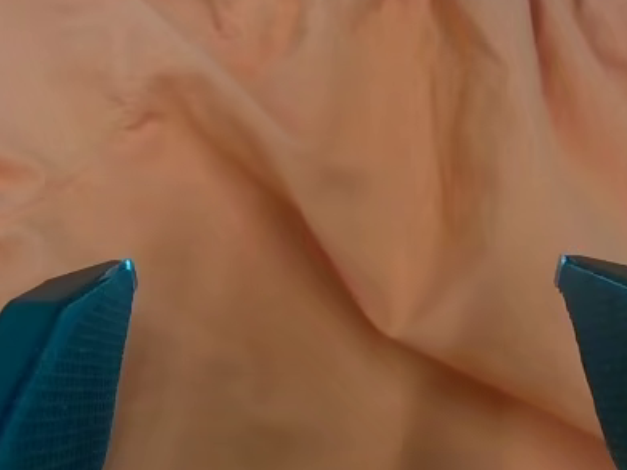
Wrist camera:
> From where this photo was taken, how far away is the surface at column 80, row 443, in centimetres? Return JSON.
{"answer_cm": 7.8}
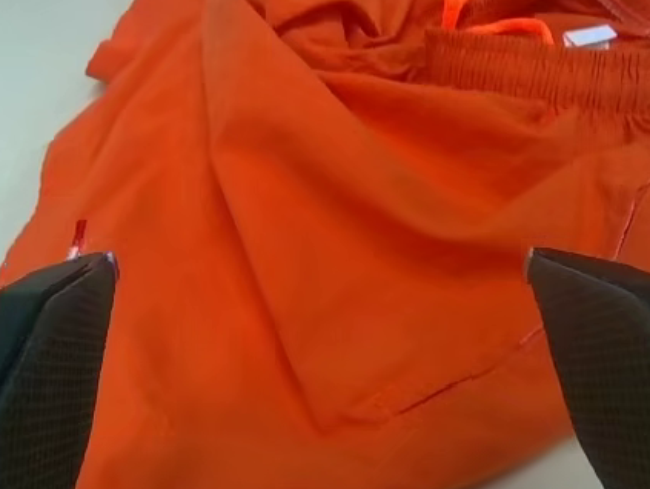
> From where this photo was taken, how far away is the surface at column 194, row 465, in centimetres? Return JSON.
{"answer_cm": 14.6}
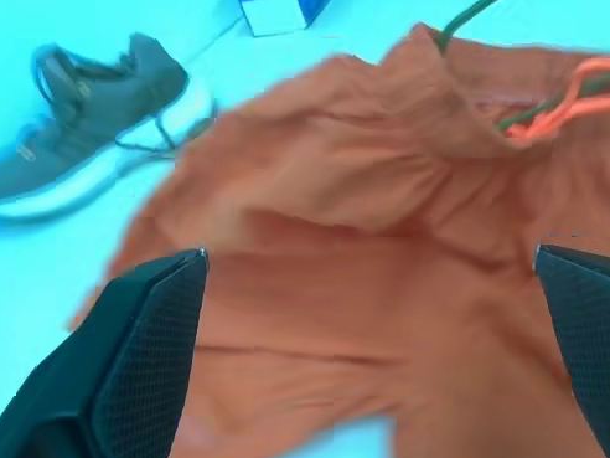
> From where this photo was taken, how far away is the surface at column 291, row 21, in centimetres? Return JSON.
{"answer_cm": 67.7}
